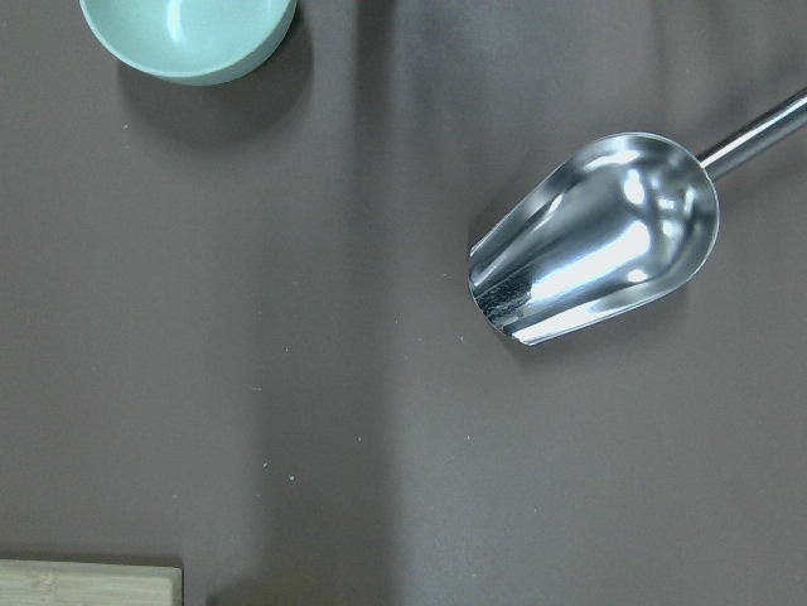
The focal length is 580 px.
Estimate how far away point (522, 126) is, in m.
0.383
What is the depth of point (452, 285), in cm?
38.1
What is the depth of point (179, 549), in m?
0.384
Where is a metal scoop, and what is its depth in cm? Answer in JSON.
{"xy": [618, 227], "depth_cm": 35.0}
